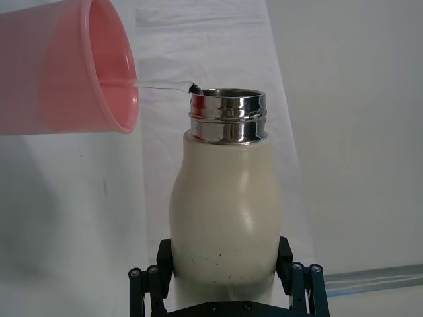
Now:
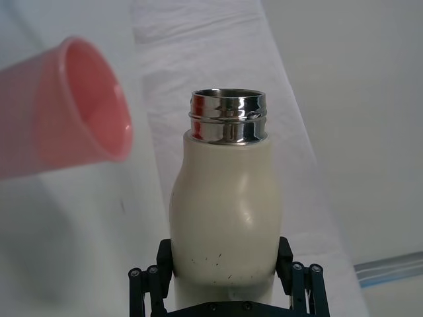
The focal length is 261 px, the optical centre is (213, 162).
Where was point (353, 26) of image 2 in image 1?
[350, 47]
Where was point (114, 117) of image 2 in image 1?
[121, 88]
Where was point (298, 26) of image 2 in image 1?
[299, 37]
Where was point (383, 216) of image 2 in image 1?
[353, 231]
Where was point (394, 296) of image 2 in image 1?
[353, 307]
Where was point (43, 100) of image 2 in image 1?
[59, 50]
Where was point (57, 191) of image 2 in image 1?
[44, 159]
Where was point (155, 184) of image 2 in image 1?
[139, 170]
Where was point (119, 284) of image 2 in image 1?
[94, 267]
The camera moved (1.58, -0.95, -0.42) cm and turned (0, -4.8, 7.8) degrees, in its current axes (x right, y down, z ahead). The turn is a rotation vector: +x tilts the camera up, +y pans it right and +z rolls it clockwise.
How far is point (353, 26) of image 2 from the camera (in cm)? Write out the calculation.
Same point in image 1: (350, 47)
Lens distortion: small
Corrected for the turn = (350, 47) rotated by (0, 4.8, -7.8) degrees = (361, 22)
Shift in x = 361 - 353 = 8 px, too small to triangulate
Estimated depth ~ 67.4 cm
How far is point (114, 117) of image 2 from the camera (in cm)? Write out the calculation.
Same point in image 1: (121, 88)
Lens distortion: small
Corrected for the turn = (121, 88) rotated by (0, 4.8, -7.8) degrees = (136, 101)
Shift in x = 136 - 114 = 22 px
Pixels from centre = 136 - 213 = -77 px
Depth = (focal length * move right - pixels from centre * move ahead) / shift = (261 * 1.58 - (-77) * (-0.42)) / 22 = (412.38 - 32.34) / 22 = 380.04 / 22 = 17.3 cm
